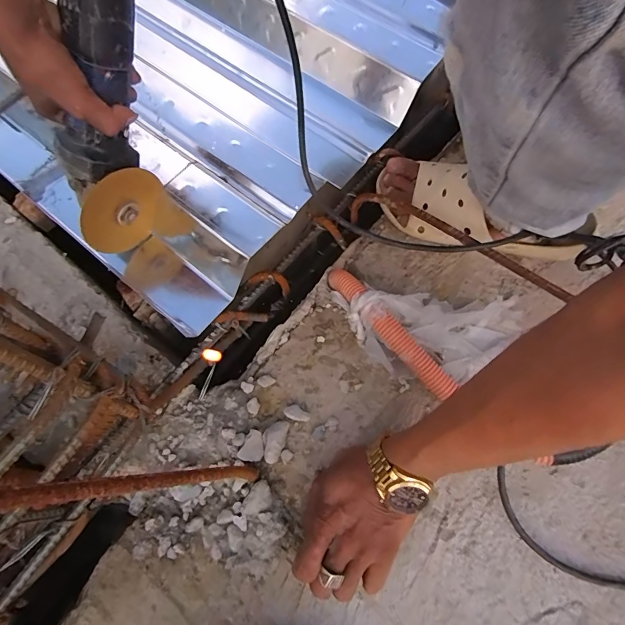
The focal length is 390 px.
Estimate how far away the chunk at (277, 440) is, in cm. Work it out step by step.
Edges: (279, 421), (269, 464)
Real size: about 4.5 cm
Size in the image = sqrt((279 - 269)^2 + (464 - 421)^2) = 44 px
Depth = focal length * real size / size in the image = 390 * 4.5 / 44 = 39.9 cm
